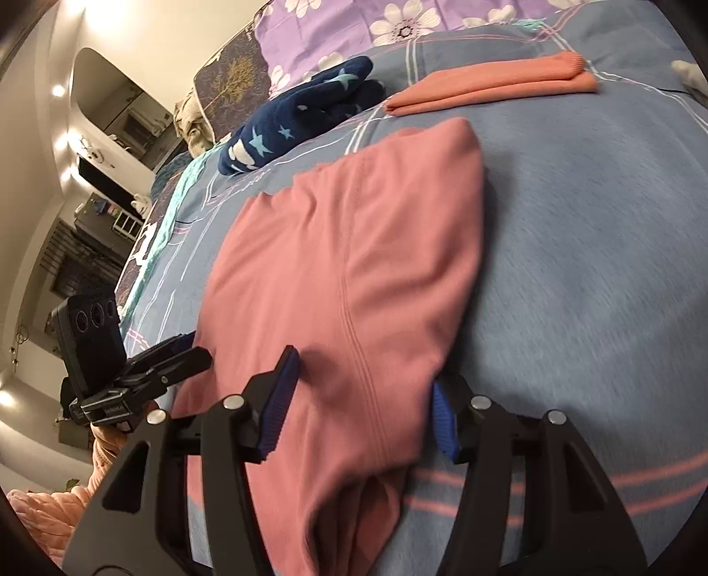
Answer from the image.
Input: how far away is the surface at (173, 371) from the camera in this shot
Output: about 15.2 cm
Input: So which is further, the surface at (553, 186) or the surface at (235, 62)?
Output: the surface at (235, 62)
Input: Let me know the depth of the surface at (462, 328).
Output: about 10.2 cm
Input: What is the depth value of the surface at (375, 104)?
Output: about 38.0 cm
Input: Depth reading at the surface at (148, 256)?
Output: about 70.5 cm
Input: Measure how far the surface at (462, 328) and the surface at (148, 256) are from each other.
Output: about 94.4 cm
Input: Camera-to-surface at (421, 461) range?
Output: about 8.8 cm
